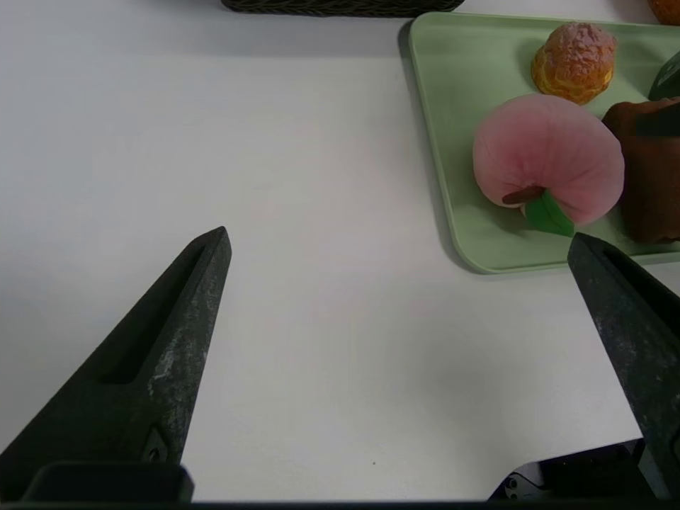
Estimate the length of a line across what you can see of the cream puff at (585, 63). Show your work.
Real span ≈ 7.2 cm
Endpoints: (538, 49), (613, 72)
Apparent span = √((613 − 538)² + (72 − 49)²) = 78 px
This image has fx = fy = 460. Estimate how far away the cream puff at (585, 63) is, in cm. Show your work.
Depth = focal length × real span / apparent span = 460 × 7.2 / 78 = 42.5 cm
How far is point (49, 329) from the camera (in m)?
0.297
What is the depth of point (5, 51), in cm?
35.2
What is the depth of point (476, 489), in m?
0.320
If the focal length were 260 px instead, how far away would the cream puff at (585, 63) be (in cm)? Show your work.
Depth = focal length × real span / apparent span = 260 × 7.2 / 78 = 24.0 cm
